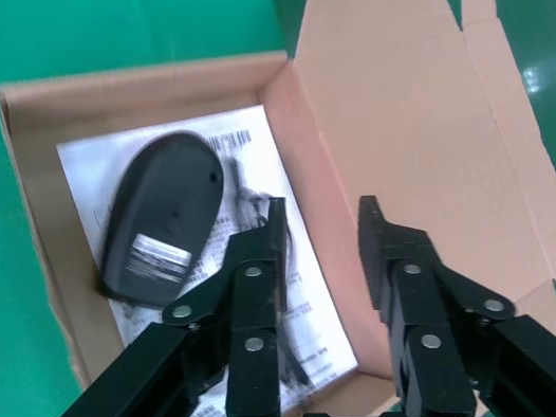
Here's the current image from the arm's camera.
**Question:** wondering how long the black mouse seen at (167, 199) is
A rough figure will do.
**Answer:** Best guess, 103 millimetres.

